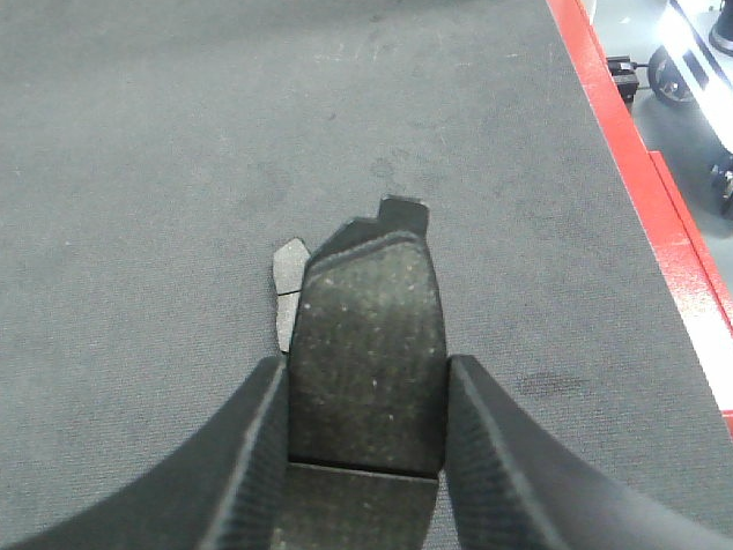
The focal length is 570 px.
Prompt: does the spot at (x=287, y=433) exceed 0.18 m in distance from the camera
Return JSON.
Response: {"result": false}

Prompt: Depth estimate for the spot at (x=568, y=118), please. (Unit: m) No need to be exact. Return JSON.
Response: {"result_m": 0.50}

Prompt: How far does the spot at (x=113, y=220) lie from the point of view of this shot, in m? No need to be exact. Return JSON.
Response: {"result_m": 0.49}

